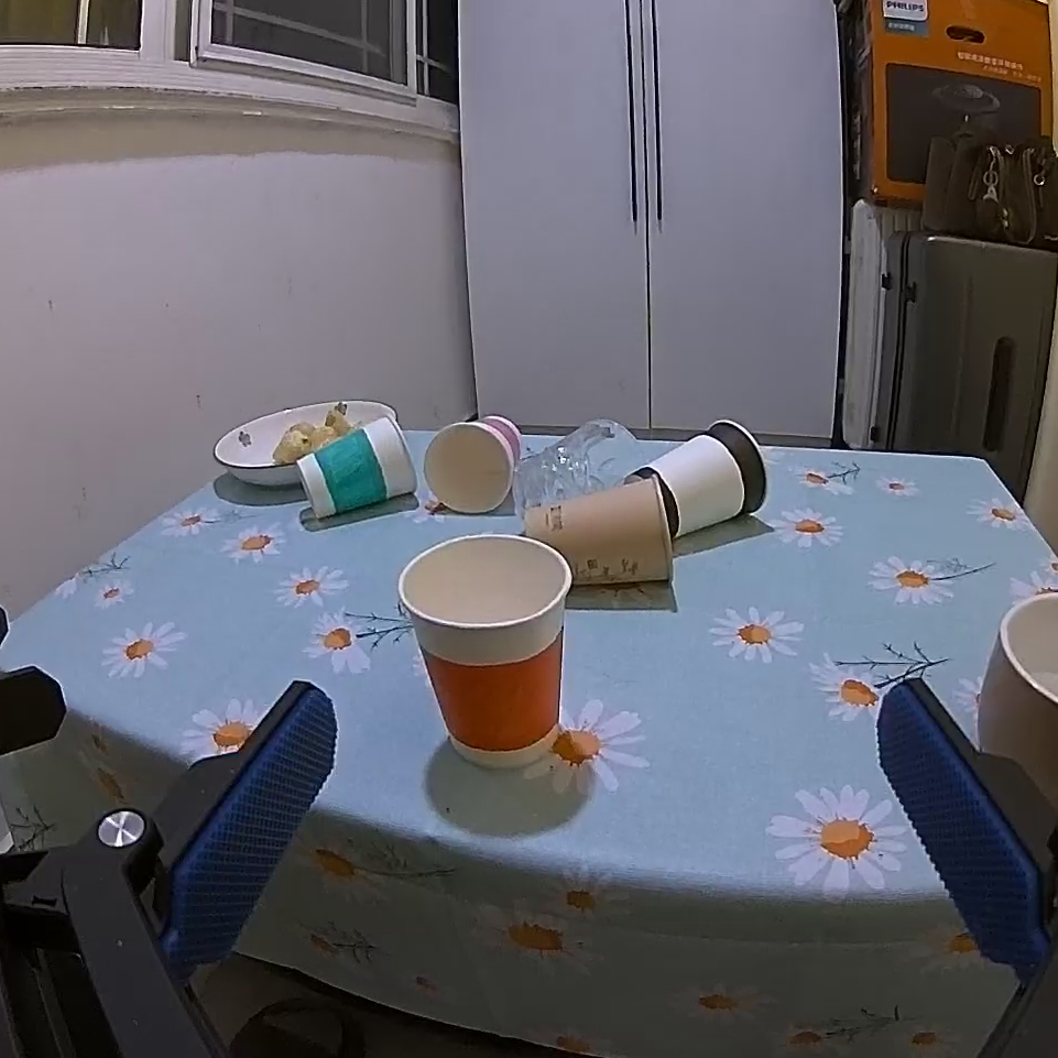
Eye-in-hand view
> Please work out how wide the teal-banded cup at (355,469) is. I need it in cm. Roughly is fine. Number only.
6
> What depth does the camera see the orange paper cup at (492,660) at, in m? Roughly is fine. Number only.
0.26
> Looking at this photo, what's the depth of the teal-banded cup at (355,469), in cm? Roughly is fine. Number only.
54
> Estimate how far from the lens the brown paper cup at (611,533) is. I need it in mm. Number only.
415
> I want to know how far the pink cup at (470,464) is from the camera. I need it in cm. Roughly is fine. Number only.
54
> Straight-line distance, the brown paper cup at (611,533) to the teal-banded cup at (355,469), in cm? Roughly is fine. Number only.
25
